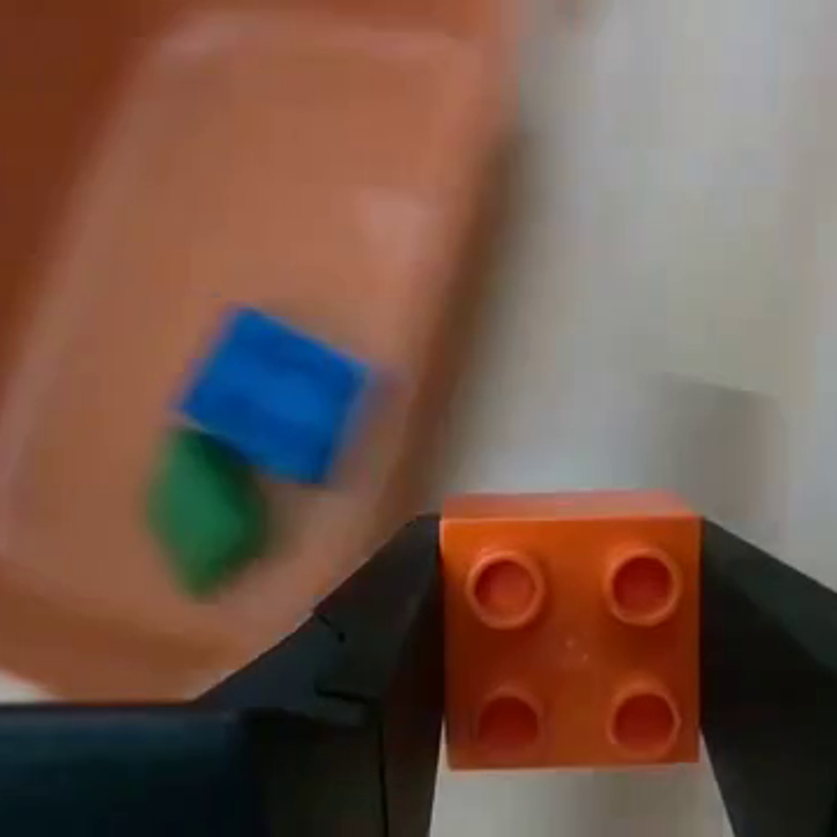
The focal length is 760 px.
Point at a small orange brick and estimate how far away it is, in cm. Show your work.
Location: (573, 628)
Opposite edges: (570, 516), (575, 767)
Apparent size = sqrt((575 - 570)^2 + (767 - 516)^2) = 251 px
Physical size ≈ 2.9 cm
Depth = focal length * physical size / apparent size = 760 * 2.9 / 251 = 8.8 cm
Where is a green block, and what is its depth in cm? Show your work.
Location: (208, 512)
Opposite edges: (170, 435), (237, 570)
Apparent size = sqrt((237 - 170)^2 + (570 - 435)^2) = 151 px
Physical size ≈ 3.7 cm
Depth = focal length * physical size / apparent size = 760 * 3.7 / 151 = 18.6 cm
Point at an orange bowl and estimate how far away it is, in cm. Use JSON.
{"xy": [19, 187], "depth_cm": 20.8}
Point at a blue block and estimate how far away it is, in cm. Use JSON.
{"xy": [275, 396], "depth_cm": 18.1}
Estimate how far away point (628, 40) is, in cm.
21.4
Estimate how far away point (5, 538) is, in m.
0.199
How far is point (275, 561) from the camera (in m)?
0.189
